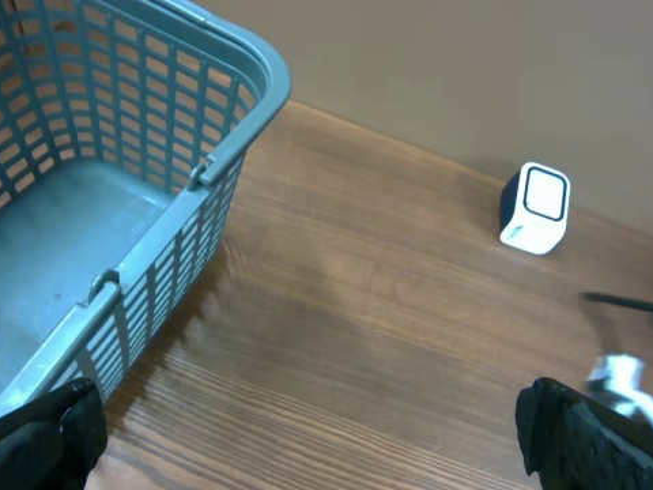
In this image, the depth of the surface at (x=52, y=139) is roughly 547 mm.
Looking through the camera, the surface at (x=604, y=124) is about 700 mm away.
The surface at (x=540, y=165) sits 728 mm from the camera.
Relative to the camera, the surface at (x=131, y=139) sits at a depth of 588 mm.
In this photo, of the surface at (x=223, y=338) and the surface at (x=411, y=276), the more distant one is the surface at (x=411, y=276).
The picture puts the surface at (x=649, y=279) at a depth of 776 mm.
